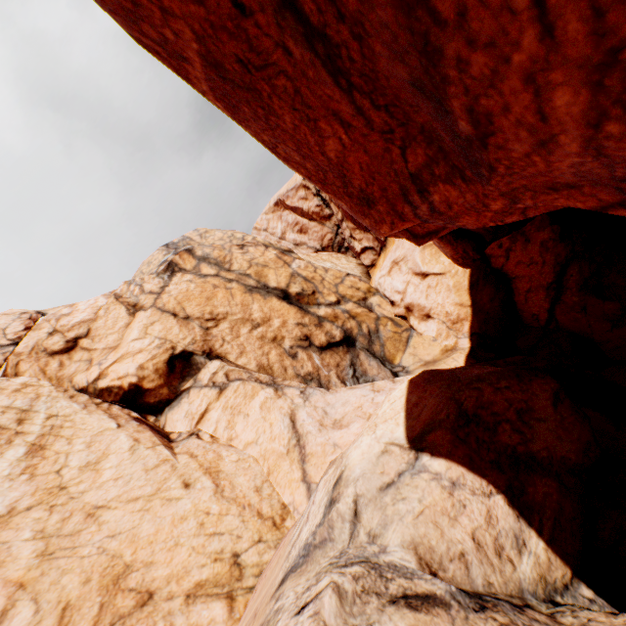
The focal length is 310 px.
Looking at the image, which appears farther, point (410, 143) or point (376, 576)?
point (376, 576)

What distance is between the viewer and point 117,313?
18.7 metres

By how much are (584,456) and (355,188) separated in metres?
6.21

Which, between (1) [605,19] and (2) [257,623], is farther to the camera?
(2) [257,623]

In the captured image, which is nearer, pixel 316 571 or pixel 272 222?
pixel 316 571

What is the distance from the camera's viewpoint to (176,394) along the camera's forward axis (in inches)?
624

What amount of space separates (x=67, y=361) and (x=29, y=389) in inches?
129

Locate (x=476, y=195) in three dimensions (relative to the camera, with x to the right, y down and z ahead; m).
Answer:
(1.37, -0.98, 2.62)

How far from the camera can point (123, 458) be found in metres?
10.9

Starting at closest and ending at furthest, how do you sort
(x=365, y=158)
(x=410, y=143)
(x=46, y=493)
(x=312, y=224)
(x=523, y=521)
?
(x=410, y=143) < (x=365, y=158) < (x=523, y=521) < (x=46, y=493) < (x=312, y=224)

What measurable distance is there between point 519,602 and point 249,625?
387cm

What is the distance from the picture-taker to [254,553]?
8.37 metres

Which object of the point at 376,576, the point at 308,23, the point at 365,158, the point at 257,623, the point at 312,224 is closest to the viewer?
the point at 308,23

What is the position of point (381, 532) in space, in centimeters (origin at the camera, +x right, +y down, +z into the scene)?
(103, 329, 468)

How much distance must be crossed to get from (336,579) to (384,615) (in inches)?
24.6

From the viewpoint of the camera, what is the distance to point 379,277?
24.0 metres

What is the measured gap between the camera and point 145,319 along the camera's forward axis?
57.5ft

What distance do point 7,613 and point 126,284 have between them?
1666cm

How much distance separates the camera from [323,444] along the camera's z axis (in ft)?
34.9

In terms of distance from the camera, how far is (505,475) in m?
5.10

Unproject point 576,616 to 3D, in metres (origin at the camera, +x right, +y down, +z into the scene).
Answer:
(3.40, 3.92, 4.04)

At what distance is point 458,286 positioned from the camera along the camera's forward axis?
19.9 m

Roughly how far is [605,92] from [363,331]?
20606mm
